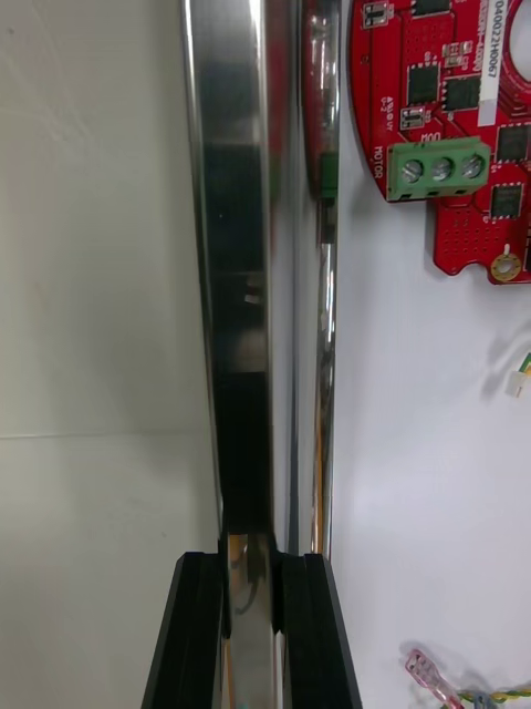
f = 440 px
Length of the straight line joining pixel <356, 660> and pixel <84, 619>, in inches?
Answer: 3.6
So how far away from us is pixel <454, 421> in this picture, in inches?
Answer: 4.4
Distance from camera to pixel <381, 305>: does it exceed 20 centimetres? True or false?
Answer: False
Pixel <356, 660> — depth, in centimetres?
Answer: 14.8
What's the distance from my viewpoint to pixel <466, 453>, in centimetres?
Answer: 11.7
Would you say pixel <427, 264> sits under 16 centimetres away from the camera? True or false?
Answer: True
